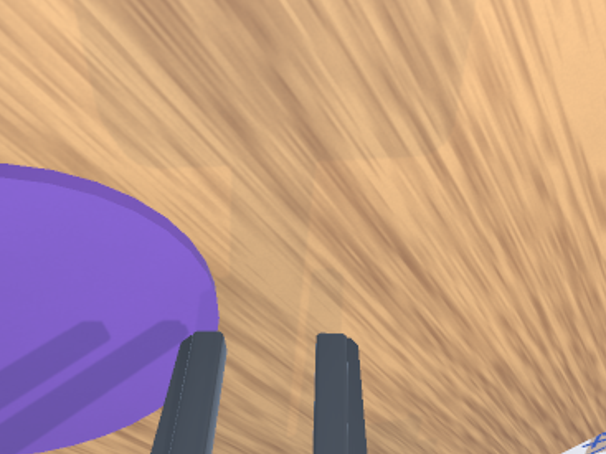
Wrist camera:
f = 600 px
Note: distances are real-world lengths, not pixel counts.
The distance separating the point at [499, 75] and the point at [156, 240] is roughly 7.6 centimeters.
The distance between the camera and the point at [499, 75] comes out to 11.6 centimeters.
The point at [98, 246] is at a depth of 11.8 centimeters.
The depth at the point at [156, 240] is 12.1 centimeters.
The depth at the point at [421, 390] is 19.6 centimeters.
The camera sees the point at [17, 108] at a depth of 9.9 centimeters.
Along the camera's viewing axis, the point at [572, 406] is 23.3 centimeters out.
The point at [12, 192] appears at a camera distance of 10.6 centimeters.
